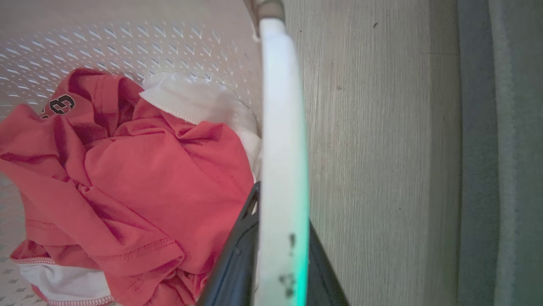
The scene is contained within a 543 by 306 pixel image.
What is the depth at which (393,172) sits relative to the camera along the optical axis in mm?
233

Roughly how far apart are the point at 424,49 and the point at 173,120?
0.29 meters

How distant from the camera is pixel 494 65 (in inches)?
5.52

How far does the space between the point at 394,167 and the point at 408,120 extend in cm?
5.6

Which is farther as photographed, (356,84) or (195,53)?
(356,84)

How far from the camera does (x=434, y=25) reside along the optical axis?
0.25m

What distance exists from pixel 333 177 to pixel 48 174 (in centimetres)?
25.9

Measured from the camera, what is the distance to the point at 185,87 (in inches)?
6.80

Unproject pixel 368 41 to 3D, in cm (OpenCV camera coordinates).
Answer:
(12.1, -13.5, 25.8)

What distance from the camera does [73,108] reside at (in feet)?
0.58

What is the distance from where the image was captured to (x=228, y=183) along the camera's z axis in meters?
0.17

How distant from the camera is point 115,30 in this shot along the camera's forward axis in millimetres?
145

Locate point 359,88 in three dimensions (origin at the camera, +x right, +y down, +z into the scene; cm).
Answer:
(10.7, -7.6, 25.3)

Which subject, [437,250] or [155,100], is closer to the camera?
[155,100]

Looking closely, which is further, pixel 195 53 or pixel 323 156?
pixel 323 156

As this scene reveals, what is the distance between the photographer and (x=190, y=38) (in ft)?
0.47

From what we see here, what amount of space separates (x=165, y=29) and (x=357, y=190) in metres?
0.23

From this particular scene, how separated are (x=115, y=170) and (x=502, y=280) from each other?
0.29 meters

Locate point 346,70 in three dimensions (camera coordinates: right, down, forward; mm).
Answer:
(94, -99, 258)

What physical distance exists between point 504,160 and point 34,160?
1.103 feet

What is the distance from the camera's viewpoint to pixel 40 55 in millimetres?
163
